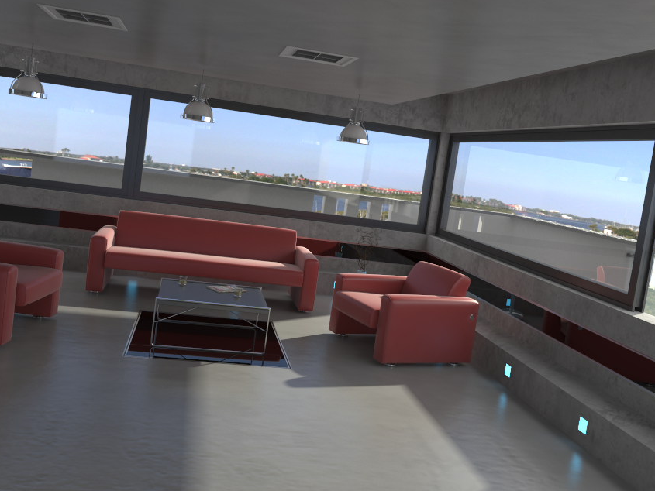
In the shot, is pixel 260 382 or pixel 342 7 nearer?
pixel 342 7

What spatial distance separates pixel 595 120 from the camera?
602 cm

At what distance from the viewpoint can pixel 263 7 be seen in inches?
154

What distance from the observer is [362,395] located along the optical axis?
18.2 feet

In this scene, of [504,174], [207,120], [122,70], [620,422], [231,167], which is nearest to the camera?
[620,422]

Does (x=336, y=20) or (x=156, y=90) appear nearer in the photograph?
(x=336, y=20)

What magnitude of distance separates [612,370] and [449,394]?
4.32 ft

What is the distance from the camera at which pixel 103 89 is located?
902cm

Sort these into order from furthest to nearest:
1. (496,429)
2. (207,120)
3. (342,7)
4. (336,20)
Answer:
(207,120) > (496,429) > (336,20) > (342,7)

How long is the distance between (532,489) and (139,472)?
7.68 feet

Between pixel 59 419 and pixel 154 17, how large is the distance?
2.73 m

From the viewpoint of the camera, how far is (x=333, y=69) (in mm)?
6104

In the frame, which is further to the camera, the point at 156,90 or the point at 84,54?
the point at 156,90

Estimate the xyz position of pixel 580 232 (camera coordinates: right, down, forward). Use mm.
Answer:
(2366, -121, 6429)

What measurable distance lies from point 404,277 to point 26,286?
3827 millimetres

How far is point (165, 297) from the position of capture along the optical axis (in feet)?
20.2

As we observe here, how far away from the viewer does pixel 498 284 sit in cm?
756

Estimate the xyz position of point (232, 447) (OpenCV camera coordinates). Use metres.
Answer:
(-0.59, 1.24, 4.27)

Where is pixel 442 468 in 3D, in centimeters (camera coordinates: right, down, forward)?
(72, 141, 437)

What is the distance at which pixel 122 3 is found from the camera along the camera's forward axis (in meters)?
4.37

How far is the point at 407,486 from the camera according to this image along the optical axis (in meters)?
4.06

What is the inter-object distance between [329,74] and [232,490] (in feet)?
13.4

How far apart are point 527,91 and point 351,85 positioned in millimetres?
1915
